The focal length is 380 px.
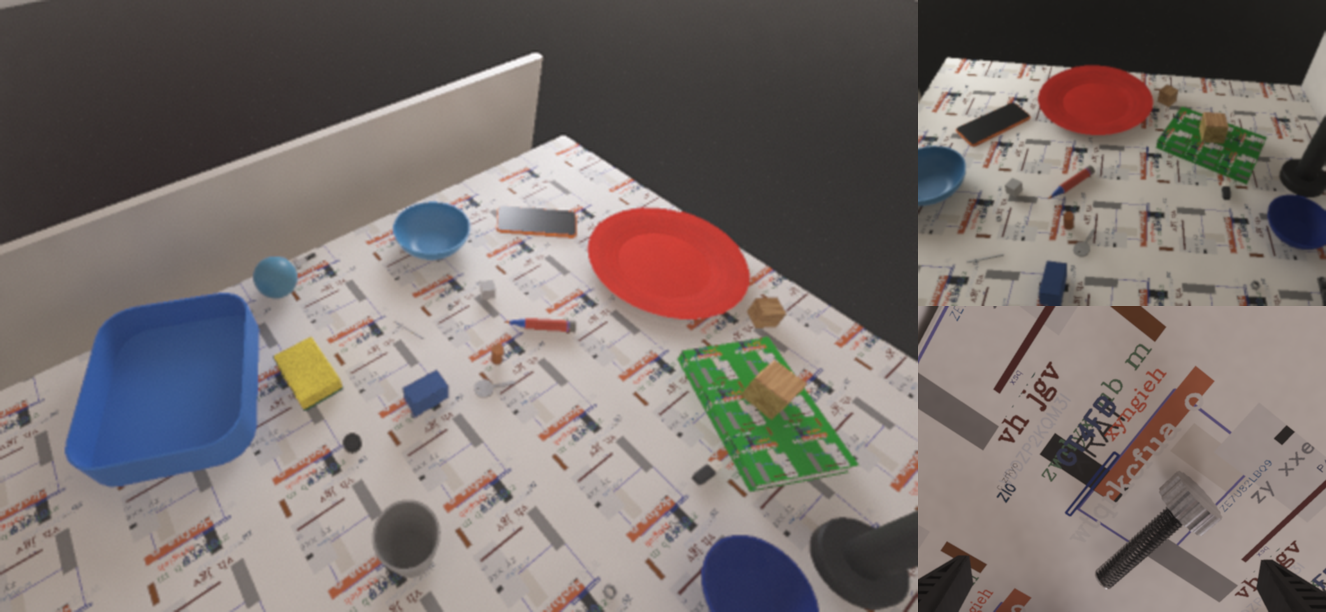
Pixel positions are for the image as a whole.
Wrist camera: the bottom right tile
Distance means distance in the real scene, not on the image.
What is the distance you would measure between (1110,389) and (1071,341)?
2.7 cm

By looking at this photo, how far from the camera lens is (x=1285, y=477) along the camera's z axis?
186 mm

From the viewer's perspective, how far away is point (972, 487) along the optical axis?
0.613 ft

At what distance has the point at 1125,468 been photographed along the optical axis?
0.603ft

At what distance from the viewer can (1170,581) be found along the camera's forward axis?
209 millimetres

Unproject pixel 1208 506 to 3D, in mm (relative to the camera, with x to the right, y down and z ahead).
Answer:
(38, 21, 168)

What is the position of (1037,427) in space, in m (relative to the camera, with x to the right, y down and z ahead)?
(-0.040, -0.014, 0.176)

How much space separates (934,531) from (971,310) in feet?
0.37

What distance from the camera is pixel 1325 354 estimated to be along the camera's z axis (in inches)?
6.48

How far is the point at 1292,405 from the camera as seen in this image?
173 millimetres

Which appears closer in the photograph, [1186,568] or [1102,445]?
[1102,445]

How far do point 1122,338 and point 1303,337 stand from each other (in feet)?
0.25

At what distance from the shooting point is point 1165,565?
205 mm

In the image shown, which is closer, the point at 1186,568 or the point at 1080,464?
the point at 1080,464

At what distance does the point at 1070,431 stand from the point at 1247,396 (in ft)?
0.27

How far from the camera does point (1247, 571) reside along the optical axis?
0.679 ft
